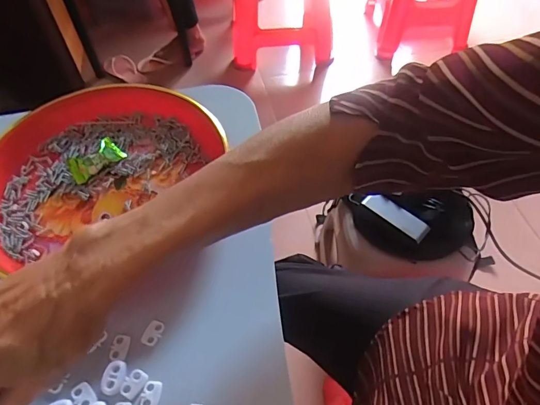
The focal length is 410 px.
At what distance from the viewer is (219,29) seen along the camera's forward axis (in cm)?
173.1

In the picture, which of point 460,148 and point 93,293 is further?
point 460,148

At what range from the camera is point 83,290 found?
223 millimetres

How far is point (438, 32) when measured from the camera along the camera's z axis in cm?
164.4

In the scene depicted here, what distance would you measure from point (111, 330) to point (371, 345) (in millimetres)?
301

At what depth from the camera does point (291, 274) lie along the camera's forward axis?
594mm

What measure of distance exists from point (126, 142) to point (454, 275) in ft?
2.109

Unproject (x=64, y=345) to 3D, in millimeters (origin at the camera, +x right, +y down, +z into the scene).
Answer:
(-113, 79, 225)

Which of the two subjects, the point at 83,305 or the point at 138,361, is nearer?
the point at 83,305

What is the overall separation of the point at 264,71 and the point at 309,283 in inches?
51.64

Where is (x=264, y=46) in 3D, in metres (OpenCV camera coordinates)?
(-0.022, -0.621, 1.638)

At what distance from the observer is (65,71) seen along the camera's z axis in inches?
62.55

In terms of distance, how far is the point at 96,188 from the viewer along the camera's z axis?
14.74 inches

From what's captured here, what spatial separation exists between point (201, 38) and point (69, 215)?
1.538m

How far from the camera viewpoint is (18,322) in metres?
0.216

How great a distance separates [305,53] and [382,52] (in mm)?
320

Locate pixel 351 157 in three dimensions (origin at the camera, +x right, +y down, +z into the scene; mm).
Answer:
(52, -29, 260)

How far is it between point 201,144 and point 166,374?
0.693 ft

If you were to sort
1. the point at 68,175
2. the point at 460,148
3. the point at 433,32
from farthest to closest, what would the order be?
the point at 433,32 > the point at 68,175 > the point at 460,148

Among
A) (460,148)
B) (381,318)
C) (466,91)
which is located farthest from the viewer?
(381,318)

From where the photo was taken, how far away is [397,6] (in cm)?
150.0

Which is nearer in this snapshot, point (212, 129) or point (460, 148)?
point (460, 148)

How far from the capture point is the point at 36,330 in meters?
0.216
